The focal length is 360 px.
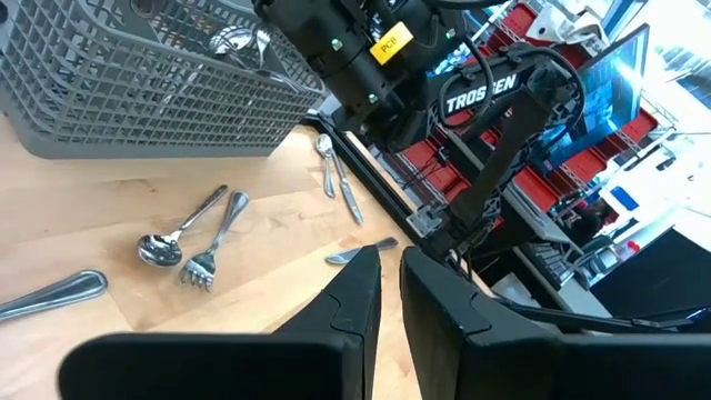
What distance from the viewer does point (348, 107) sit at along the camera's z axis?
1.126 ft

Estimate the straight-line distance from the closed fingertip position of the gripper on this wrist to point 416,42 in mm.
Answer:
260

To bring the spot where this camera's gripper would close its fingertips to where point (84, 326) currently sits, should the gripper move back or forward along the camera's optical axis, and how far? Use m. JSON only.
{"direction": "forward", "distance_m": 0.126}

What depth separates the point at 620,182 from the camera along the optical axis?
4.08 meters

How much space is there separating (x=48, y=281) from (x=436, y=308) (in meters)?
0.28

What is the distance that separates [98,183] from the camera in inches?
12.47

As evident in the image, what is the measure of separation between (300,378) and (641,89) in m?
1.54

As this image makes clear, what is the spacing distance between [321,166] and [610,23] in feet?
11.05

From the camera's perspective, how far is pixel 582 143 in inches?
56.30

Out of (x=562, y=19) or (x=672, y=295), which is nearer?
(x=562, y=19)

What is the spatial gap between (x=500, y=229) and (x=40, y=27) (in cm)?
109.4

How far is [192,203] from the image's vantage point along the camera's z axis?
38.1cm

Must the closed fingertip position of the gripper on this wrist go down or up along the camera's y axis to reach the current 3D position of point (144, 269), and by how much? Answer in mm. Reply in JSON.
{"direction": "down", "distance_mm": 35}

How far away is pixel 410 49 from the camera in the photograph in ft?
1.03

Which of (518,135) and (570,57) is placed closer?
(518,135)

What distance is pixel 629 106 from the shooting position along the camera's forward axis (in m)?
1.26

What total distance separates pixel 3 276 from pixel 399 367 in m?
0.37

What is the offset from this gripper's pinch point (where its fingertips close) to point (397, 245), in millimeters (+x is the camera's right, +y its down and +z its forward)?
(61, 57, 552)

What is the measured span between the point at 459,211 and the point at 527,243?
1.703 feet

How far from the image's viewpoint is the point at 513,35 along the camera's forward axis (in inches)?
84.73

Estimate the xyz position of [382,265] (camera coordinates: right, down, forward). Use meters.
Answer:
(0.039, 0.098, 0.577)

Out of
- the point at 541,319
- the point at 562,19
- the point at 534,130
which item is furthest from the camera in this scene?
the point at 562,19

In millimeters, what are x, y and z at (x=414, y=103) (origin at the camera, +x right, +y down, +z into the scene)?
(55, -98, 353)

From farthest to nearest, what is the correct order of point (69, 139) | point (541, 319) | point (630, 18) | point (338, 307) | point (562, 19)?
1. point (630, 18)
2. point (562, 19)
3. point (541, 319)
4. point (69, 139)
5. point (338, 307)

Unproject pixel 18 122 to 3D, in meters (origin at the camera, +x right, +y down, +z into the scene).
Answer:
(-0.276, -0.066, 0.289)

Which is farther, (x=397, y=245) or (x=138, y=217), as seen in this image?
(x=397, y=245)

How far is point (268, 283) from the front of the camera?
14.82 inches
